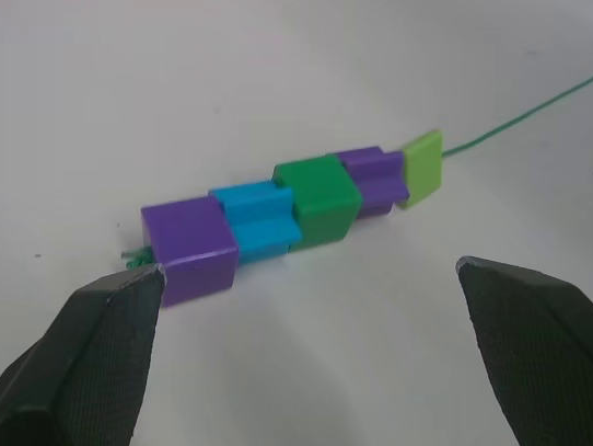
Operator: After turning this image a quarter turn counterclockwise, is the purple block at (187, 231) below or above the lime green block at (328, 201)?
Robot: below
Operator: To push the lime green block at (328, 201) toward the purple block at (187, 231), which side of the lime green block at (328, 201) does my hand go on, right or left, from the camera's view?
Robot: right
